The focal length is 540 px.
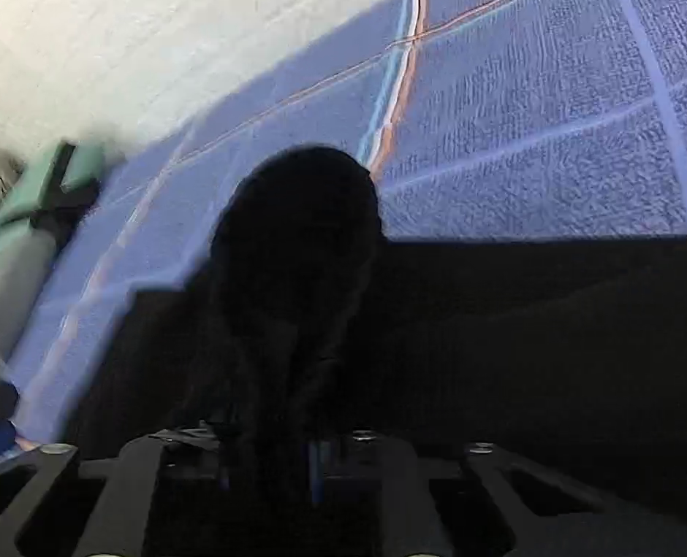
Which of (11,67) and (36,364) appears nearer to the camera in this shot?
(36,364)

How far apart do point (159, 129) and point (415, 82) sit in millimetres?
540

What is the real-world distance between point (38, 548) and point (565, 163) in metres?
0.217

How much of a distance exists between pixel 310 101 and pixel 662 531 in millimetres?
400

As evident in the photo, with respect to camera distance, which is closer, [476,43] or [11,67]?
[476,43]

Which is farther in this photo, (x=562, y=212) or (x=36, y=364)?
(x=36, y=364)

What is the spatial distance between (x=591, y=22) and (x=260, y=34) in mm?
426

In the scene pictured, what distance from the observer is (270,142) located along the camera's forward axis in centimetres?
41.0

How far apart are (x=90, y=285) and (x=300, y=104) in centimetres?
26.8

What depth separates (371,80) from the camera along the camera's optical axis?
1.189ft

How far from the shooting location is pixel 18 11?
605 mm

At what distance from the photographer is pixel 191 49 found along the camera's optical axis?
0.618 metres

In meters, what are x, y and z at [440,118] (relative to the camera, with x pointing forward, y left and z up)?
(0.278, -0.053, 0.085)

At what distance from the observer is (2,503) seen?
0.065 meters

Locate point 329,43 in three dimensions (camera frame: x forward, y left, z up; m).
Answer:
(0.483, 0.009, 0.224)

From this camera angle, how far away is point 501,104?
0.256m

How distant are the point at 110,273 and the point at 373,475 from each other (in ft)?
1.447

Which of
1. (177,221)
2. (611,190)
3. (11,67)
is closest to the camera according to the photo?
(611,190)

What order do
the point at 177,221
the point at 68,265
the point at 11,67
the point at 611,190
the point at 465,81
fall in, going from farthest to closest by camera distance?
the point at 11,67
the point at 68,265
the point at 177,221
the point at 465,81
the point at 611,190

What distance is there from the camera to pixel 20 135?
32.78 inches

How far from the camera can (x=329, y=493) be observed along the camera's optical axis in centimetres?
8.7

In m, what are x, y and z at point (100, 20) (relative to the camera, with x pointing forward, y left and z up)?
(0.605, 0.311, 0.345)

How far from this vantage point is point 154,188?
54.6 cm
